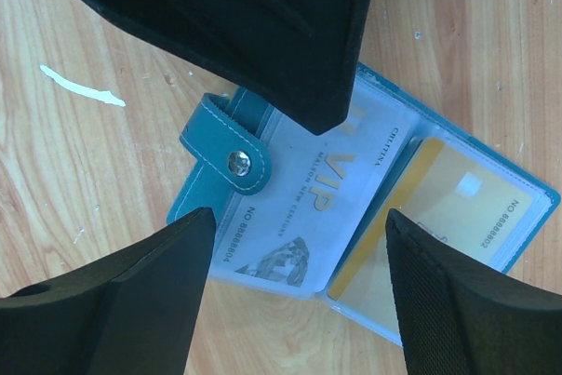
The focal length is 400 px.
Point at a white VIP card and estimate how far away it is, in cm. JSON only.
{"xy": [287, 229], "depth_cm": 16.7}
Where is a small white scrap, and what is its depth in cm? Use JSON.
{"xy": [102, 96], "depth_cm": 16.3}
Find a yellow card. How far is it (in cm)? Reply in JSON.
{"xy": [461, 201], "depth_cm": 17.1}
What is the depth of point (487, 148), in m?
0.185
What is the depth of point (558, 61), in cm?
18.0
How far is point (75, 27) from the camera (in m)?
0.155
